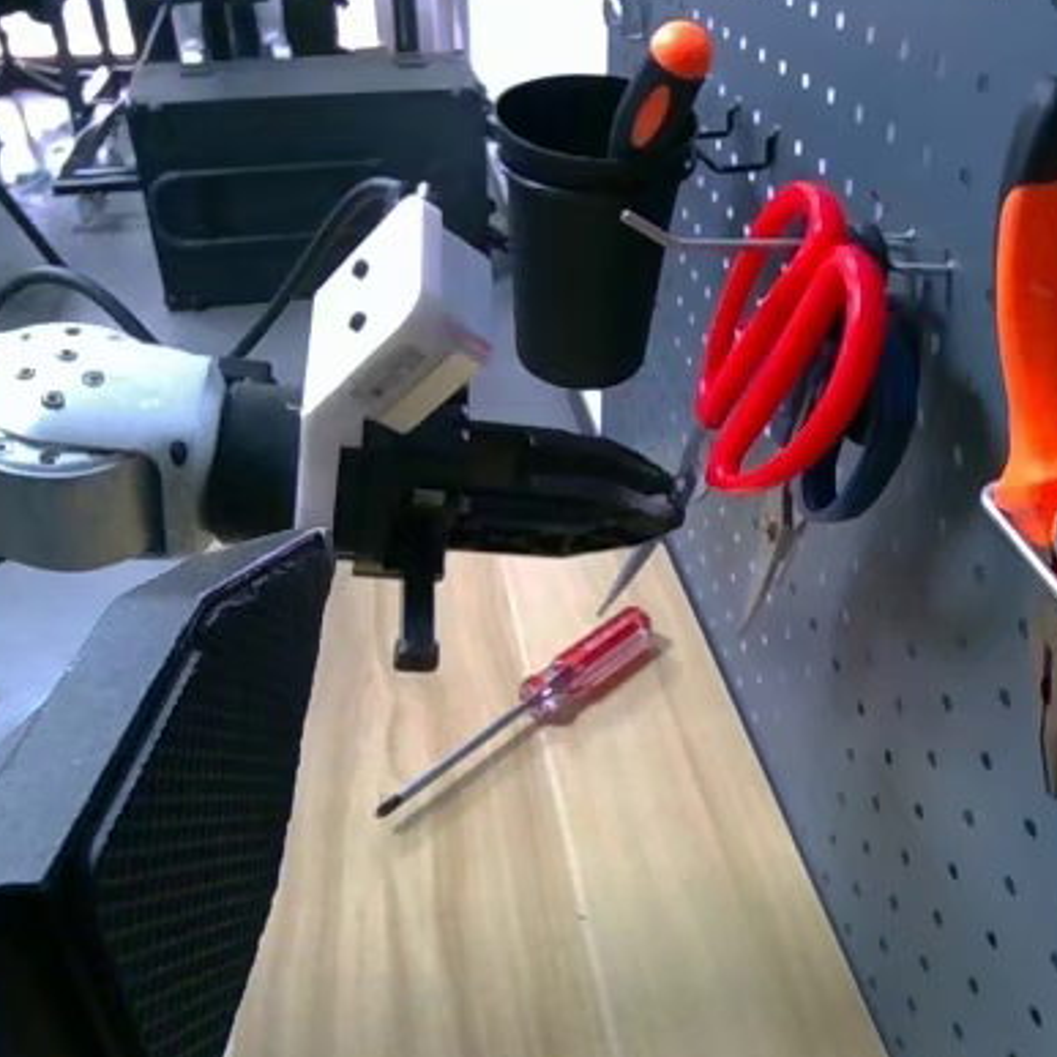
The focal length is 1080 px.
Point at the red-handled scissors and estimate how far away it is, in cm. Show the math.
Position in the image: (826, 296)
Edge pixels: (755, 489), (835, 194)
Span in the image = √((835 − 755)² + (489 − 194)²) = 306 px
Actual span ≈ 8.6 cm
Depth = focal length × actual span / span in the image = 1080 × 8.6 / 306 = 30.4 cm
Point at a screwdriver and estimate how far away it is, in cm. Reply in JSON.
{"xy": [553, 697], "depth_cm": 52.5}
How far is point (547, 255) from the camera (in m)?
0.448
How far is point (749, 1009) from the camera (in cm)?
39.5
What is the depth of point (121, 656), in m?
0.072
